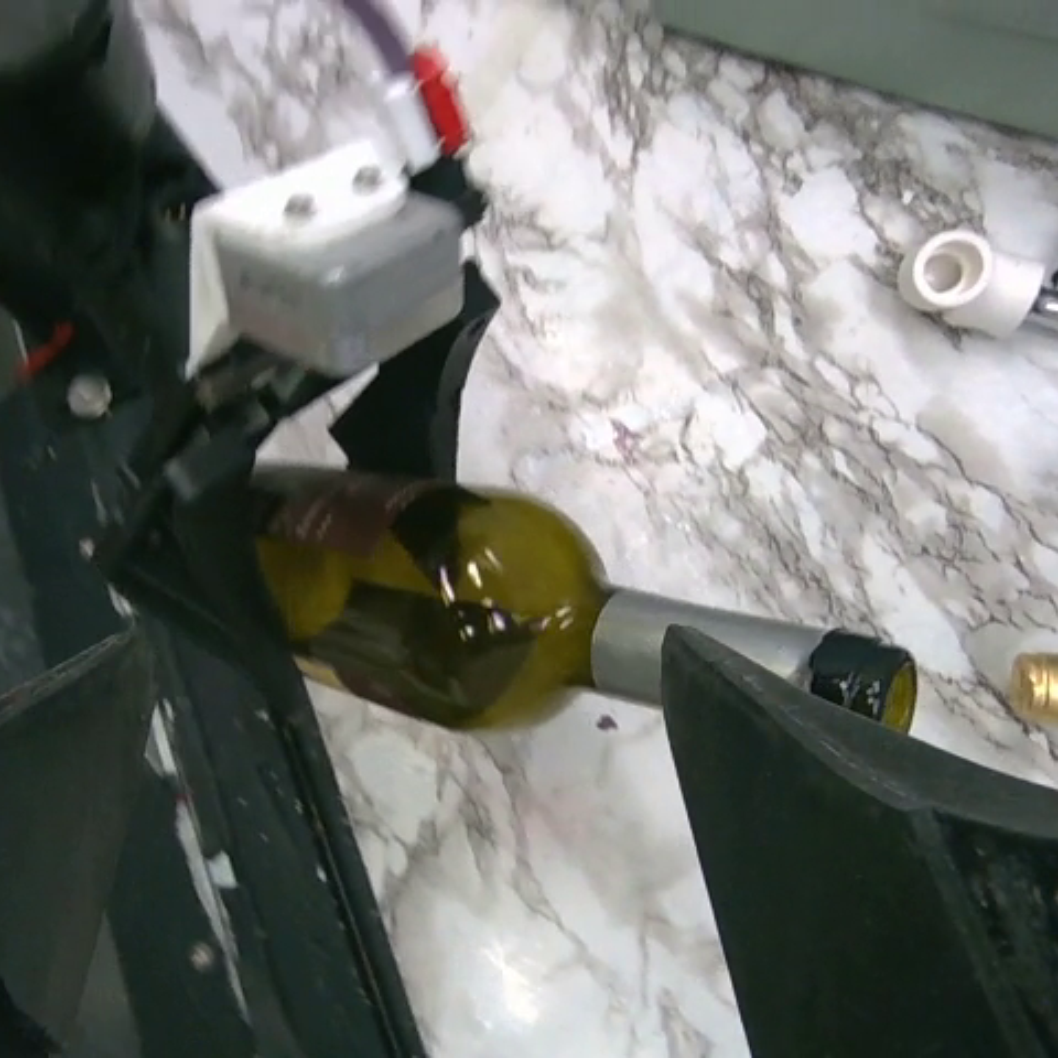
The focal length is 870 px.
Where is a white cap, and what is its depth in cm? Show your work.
Location: (984, 287)
Edges: (908, 254), (1029, 308)
Apparent span = sqrt((1029 - 908)^2 + (308 - 254)^2) = 133 px
True span ≈ 6.2 cm
Distance = focal length * true span / apparent span = 870 * 6.2 / 133 = 40.6 cm
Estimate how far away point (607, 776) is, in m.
0.417
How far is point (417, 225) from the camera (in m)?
0.178
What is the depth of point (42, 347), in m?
0.563
